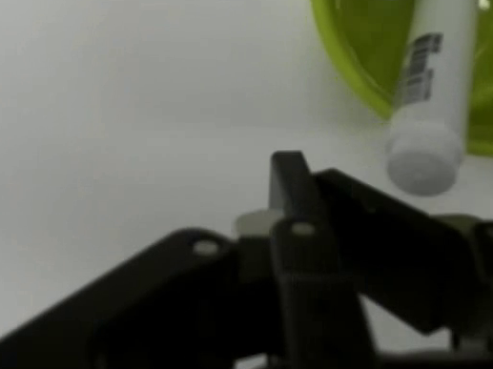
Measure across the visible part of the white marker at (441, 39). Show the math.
True size ≈ 1.4 cm
Edge pixels: (409, 36), (475, 43)
Apparent size = √((475 - 409)² + (43 - 36)²) = 66 px
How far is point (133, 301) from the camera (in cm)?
10.5
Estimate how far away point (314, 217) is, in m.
0.131
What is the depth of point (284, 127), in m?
0.255
